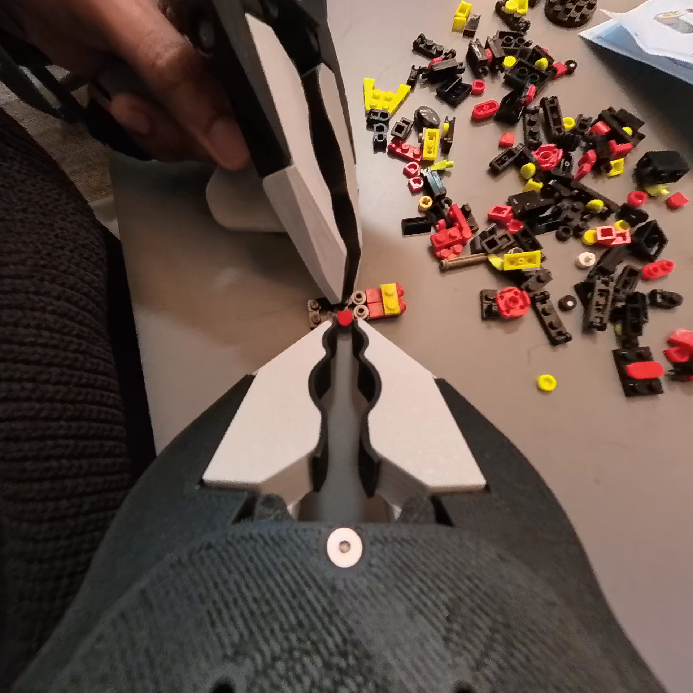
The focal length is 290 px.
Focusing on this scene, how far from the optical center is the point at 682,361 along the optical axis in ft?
0.48

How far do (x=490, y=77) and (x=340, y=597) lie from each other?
27.7cm

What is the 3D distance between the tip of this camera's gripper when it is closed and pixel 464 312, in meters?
0.07

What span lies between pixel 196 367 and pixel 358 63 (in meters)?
0.23

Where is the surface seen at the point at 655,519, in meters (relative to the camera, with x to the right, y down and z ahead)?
(0.142, 0.080, 0.134)

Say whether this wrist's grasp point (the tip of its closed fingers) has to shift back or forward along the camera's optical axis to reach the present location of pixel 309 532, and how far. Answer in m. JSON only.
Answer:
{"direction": "back", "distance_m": 0.101}

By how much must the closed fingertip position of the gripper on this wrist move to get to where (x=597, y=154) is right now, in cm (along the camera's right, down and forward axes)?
(14.4, -9.6, 1.4)

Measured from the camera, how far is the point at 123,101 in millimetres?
118

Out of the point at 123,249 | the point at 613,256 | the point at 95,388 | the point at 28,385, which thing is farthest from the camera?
the point at 123,249

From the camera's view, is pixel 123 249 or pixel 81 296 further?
pixel 123 249

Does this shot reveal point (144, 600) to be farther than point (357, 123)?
No

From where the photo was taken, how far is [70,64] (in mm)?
123

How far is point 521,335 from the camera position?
15.5 centimetres

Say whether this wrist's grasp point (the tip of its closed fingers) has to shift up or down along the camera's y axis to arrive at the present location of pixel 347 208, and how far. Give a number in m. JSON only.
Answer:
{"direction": "up", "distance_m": 0.053}

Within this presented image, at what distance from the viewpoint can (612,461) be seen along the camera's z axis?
0.459 feet

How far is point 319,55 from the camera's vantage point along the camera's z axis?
0.13 metres

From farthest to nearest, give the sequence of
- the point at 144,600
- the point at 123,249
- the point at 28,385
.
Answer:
the point at 123,249 → the point at 28,385 → the point at 144,600

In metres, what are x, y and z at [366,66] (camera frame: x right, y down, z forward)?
(0.014, -0.189, 0.197)

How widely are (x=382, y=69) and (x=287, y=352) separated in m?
0.21

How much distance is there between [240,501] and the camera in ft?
0.20

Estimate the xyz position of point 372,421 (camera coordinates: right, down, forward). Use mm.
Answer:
(7, 20, 79)

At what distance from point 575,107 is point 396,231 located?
0.14 meters

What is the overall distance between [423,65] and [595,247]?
0.533 ft

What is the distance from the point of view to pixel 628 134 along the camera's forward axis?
168 mm

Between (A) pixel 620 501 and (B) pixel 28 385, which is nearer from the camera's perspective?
(B) pixel 28 385

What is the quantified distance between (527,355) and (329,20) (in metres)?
0.27

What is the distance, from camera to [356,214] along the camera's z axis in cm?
14.4
